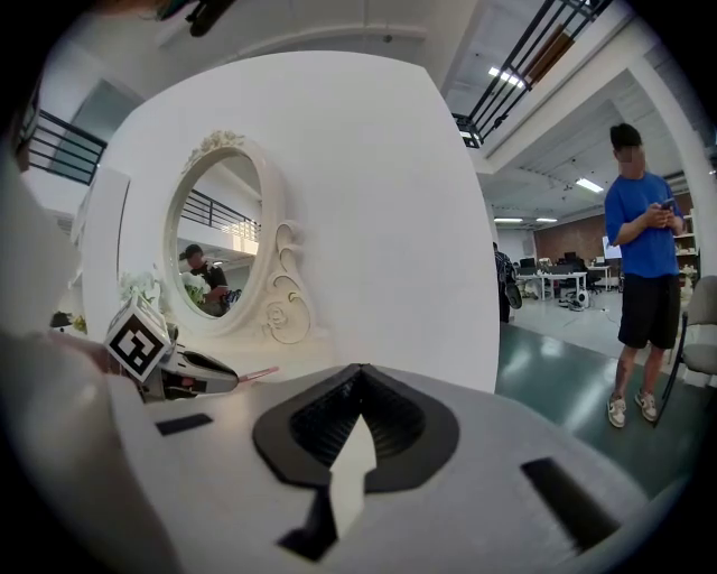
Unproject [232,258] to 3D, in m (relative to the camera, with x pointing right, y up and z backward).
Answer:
(-0.388, 0.072, -0.432)

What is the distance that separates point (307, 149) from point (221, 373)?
60.9 cm

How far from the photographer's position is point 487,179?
7.052 ft

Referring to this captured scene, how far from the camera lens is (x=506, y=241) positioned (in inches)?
159.23

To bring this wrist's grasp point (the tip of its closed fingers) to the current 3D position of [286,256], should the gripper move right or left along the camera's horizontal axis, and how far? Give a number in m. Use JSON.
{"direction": "left", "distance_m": 0.183}

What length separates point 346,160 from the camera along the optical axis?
44.5 cm

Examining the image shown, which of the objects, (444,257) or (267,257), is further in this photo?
(444,257)

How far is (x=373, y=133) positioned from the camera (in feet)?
1.47

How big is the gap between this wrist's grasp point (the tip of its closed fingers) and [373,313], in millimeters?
348

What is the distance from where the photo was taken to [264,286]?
40.0cm

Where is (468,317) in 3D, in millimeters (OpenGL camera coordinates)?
(329, -109, -463)

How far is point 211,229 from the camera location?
1.425ft

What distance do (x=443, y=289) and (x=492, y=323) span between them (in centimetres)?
22.6

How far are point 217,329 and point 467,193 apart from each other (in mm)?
883

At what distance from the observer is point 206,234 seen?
0.43m

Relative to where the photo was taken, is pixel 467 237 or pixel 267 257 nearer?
pixel 267 257

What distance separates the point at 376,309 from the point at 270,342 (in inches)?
11.91

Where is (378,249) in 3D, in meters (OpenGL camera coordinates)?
(0.045, 0.090, -0.452)

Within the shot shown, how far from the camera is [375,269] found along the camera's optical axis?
45.2 cm

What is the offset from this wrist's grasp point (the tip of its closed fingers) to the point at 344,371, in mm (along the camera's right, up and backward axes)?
(-4, -2, 9)

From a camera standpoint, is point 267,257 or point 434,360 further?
point 434,360

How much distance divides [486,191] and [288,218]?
12.497 feet

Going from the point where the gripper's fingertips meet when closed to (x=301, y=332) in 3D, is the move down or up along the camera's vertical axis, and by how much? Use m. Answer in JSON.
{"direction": "down", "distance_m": 0.072}

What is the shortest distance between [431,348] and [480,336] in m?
0.17

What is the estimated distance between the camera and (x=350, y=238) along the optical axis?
450 millimetres
